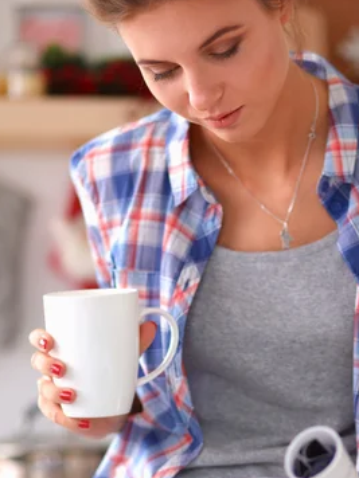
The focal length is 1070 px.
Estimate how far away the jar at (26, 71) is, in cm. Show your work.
Edges: (22, 43), (22, 98)
Physical size: about 12.4 cm
Apparent size = 98 - 43 = 55 px
Depth = focal length * physical size / apparent size = 1070 * 12.4 / 55 = 241.2 cm
